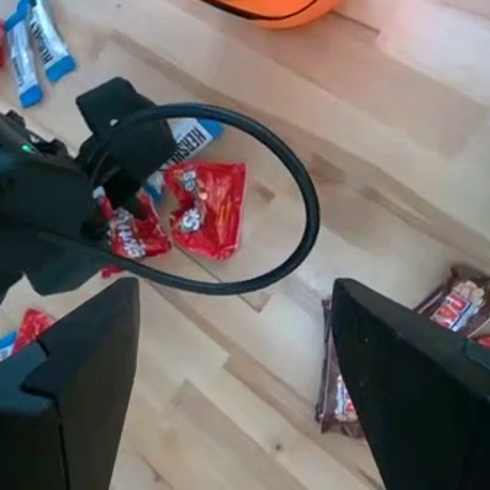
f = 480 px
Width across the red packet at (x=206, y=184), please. ~5.5 cm
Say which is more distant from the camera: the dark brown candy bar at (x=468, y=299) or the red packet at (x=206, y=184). the red packet
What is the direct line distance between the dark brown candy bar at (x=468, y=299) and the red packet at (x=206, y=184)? ~20.6 cm
